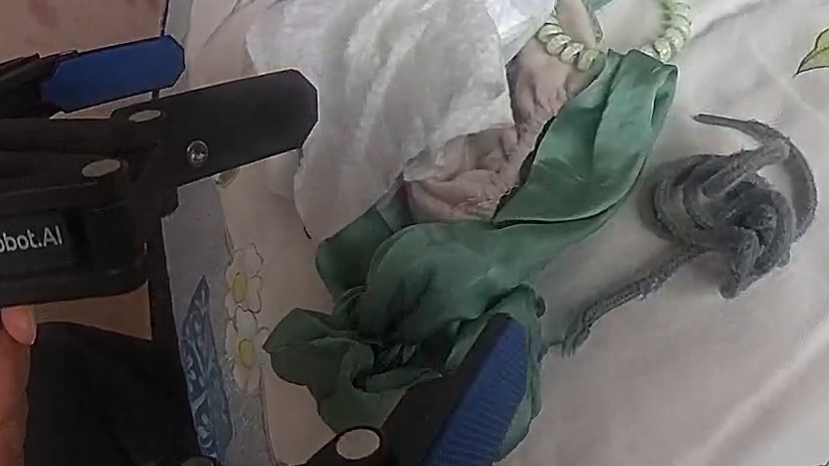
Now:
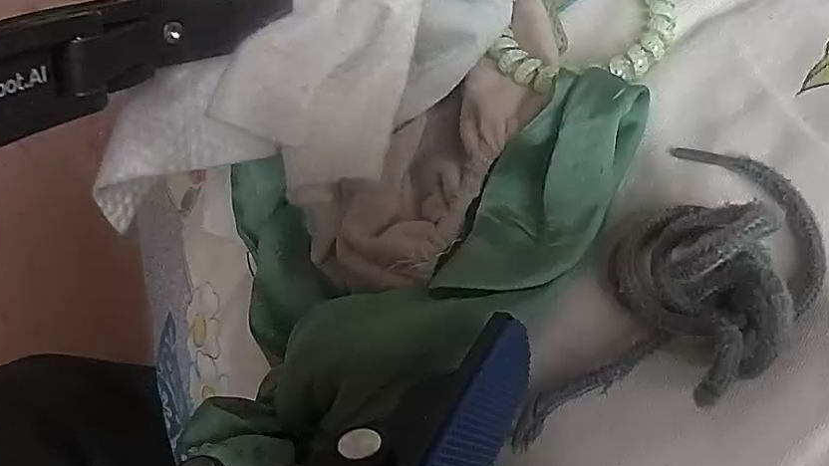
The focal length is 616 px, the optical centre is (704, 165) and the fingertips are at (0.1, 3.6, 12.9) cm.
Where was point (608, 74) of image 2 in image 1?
[645, 55]
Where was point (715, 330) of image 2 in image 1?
[737, 235]
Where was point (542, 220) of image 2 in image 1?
[591, 167]
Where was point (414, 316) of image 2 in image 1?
[480, 243]
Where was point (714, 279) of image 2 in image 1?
[735, 202]
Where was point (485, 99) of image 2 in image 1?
[538, 72]
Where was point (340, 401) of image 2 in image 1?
[414, 314]
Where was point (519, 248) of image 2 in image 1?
[570, 189]
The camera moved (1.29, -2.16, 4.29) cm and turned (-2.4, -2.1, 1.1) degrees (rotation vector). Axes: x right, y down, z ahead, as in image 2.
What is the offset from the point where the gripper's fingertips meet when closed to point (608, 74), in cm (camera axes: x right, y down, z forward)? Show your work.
Same point in image 1: (645, 55)
Lens distortion: small
Corrected for the turn = (645, 55) rotated by (2.4, 2.1, -1.1) degrees = (665, 29)
Parallax in x = 665 - 608 = 57 px
Pixels from centre = 665 - 704 = -39 px
Depth = (focal length × move right - pixels from centre × move ahead) / parallax = (616 × 1.29 - (-39) × 4.29) / 57 = (794.64 - (-167.31)) / 57 = 961.95 / 57 = 16.9 cm
Right of the camera = (x - centre x) × depth / focal length = (608 - 704) × 16.9 / 616 = -2.6 cm
Down from the camera = (y - centre y) × depth / focal length = (74 - 165) × 16.9 / 616 = -2.5 cm
Offset = (right, down, depth) - fingertips = (-2.6, -2.5, 16.9) - (0.1, 3.6, 12.9) = (-2.7, -6.1, 4.0) cm
Is that point where the fingertips would close? no
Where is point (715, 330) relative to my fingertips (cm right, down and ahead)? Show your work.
Same point in image 1: (737, 235)
Lens distortion: small
Corrected for the turn = (737, 235) rotated by (2.4, 2.1, -1.1) degrees = (761, 208)
Parallax in y = 208 - 330 = -122 px
Pixels from centre = 208 - 165 = 43 px
Depth = (focal length × move down - pixels from centre × move ahead) / parallax = (616 × (-2.16) - 43 × 4.29) / (-122) = (-1330.56 - 184.47) / (-122) = -1515.03 / (-122) = 12.4 cm
Right of the camera = (x - centre x) × depth / focal length = (715 - 704) × 12.4 / 616 = 0.2 cm
Down from the camera = (y - centre y) × depth / focal length = (330 - 165) × 12.4 / 616 = 3.3 cm
Offset = (right, down, depth) - fingertips = (0.2, 3.3, 12.4) - (0.1, 3.6, 12.9) = (0.1, -0.3, -0.5) cm
Is that point where the fingertips would close? yes
